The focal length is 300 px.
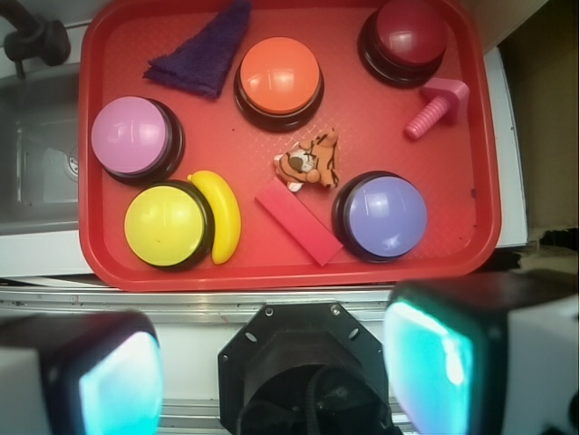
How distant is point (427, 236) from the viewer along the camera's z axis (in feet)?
0.971

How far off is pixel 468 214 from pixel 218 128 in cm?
26.9

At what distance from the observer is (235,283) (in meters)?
0.282

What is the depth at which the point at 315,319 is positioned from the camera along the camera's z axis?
0.272 m

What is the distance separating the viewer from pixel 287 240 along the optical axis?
0.293m

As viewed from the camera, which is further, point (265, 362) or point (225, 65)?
point (225, 65)

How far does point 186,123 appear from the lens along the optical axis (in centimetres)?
29.7

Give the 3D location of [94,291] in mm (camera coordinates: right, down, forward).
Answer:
(-182, 70, 292)

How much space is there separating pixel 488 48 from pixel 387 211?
0.706 feet

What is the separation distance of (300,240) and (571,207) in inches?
10.39

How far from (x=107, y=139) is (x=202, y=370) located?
23.8 centimetres

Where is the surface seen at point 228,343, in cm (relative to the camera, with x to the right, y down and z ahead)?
(-4.3, 11.2, 27.1)

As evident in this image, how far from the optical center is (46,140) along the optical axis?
29.9 centimetres

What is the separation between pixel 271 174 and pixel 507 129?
0.261 m

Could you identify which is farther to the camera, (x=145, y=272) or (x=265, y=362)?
(x=145, y=272)

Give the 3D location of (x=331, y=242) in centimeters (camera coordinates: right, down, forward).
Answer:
(5.3, 2.0, 28.5)

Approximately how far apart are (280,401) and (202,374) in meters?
0.122

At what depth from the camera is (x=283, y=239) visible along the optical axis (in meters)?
0.293

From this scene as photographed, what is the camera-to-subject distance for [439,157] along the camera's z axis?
0.981 ft

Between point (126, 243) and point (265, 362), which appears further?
point (126, 243)

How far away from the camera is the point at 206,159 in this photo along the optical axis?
0.971ft
